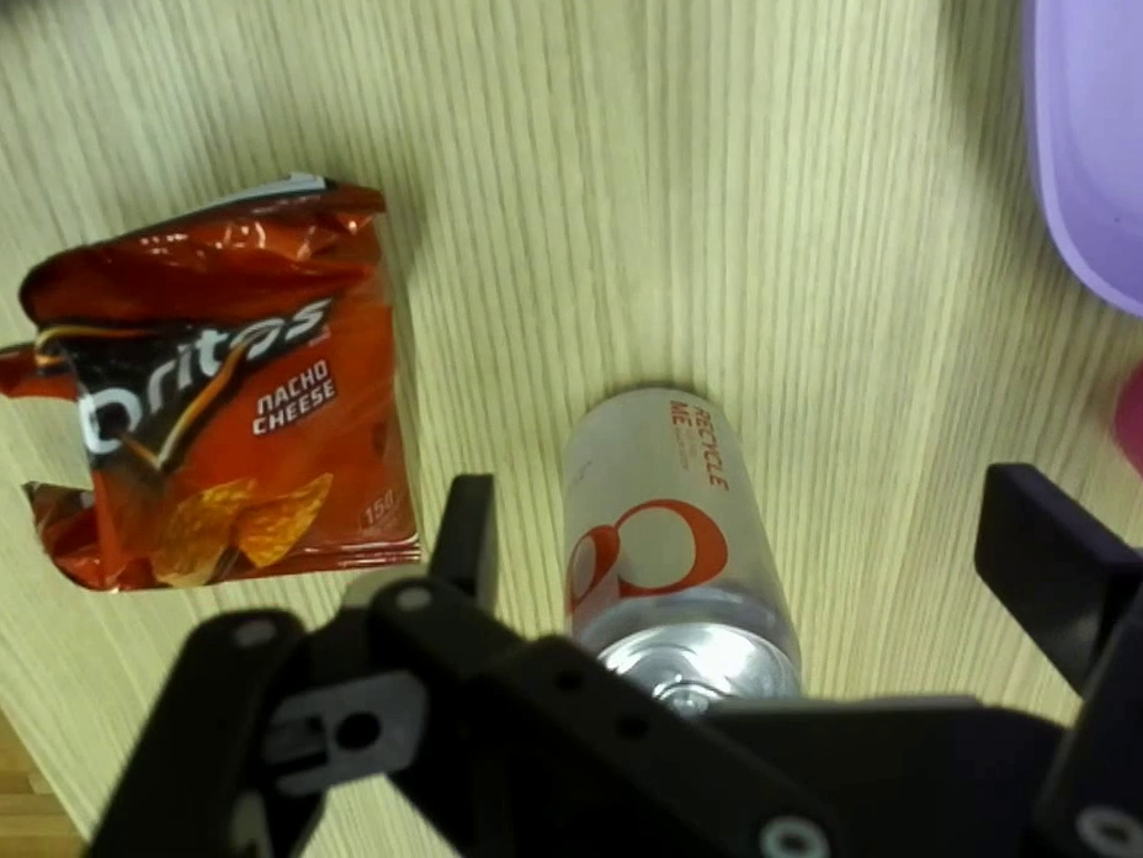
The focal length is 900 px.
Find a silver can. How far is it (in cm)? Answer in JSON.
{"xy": [674, 584], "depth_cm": 20.8}
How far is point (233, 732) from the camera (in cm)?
9.2
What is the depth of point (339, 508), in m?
0.252
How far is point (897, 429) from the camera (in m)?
0.296
